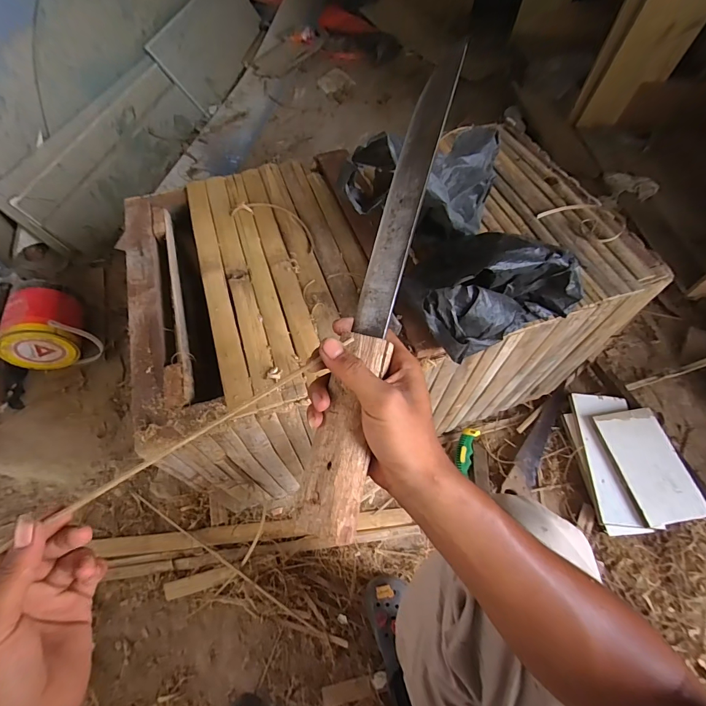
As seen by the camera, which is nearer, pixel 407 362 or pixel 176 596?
pixel 407 362

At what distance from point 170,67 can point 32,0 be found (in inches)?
18.83

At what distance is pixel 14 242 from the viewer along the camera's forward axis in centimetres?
102.9

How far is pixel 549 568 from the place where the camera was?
10.78 inches

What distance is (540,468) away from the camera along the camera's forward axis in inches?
33.02

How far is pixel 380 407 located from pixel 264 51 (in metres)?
2.26

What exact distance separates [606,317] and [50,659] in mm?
728

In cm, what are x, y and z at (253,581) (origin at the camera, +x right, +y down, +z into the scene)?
(-18.8, 43.2, 71.0)

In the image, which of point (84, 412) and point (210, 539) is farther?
point (84, 412)

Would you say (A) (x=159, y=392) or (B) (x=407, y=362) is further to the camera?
(A) (x=159, y=392)

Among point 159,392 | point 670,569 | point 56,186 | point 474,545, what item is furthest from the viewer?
point 56,186

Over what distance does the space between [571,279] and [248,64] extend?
6.640 ft

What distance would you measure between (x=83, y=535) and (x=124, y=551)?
64.0 centimetres

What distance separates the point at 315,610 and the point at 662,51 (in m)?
2.09

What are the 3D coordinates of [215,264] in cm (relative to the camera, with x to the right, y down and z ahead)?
(-20.9, -13.3, 56.8)

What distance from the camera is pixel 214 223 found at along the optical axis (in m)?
0.61

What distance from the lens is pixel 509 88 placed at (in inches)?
67.37

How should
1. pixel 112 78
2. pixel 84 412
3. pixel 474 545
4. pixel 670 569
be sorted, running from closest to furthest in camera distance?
pixel 474 545 < pixel 670 569 < pixel 84 412 < pixel 112 78

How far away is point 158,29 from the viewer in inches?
55.22

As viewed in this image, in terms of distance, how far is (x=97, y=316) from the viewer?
984mm

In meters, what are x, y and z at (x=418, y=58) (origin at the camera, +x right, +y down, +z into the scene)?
(0.334, -1.503, 1.913)

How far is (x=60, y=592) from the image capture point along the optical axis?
0.893 feet

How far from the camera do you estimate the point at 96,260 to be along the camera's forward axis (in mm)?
1120
